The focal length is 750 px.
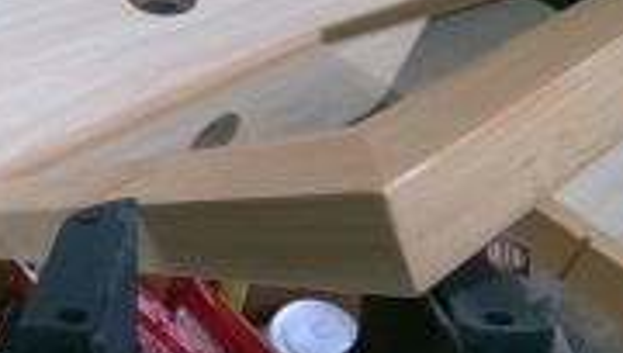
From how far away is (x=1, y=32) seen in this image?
471 mm

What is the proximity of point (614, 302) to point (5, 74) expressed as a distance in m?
0.347

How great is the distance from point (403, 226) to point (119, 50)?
428 millimetres

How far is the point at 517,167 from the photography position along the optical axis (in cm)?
9.8

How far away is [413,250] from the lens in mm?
84

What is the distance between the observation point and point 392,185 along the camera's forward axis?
0.083 metres

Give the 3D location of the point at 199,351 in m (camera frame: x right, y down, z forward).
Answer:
(-0.036, 0.056, 0.236)

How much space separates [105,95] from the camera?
443 millimetres

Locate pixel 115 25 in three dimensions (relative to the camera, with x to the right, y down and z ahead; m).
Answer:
(-0.133, -0.102, 0.501)

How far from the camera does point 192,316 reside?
0.250 meters

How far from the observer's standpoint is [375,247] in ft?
0.279

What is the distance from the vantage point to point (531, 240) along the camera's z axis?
0.332 m

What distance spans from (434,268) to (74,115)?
14.63 inches

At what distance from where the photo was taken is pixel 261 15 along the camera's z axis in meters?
0.544

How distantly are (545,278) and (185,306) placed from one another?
157mm

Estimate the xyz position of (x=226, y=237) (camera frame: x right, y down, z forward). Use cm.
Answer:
(-1.1, 0.8, 9.9)
